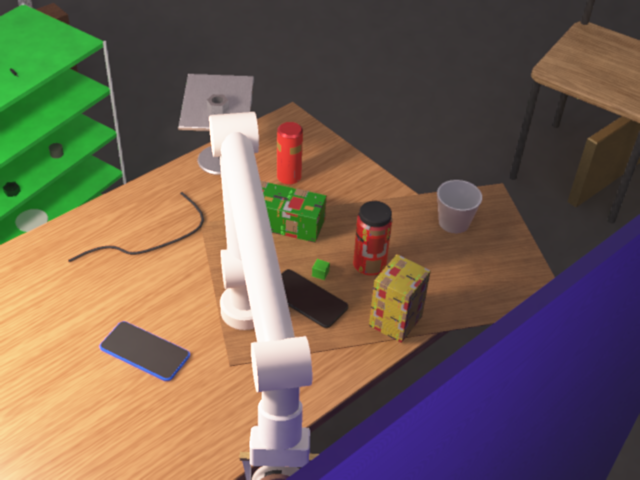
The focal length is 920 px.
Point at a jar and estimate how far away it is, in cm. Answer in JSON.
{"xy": [372, 238], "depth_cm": 170.8}
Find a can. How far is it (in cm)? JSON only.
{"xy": [289, 152], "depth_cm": 190.0}
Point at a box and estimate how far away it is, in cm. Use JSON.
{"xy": [399, 298], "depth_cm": 159.9}
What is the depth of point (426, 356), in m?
2.764
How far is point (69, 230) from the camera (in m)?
1.844
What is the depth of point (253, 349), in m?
1.247
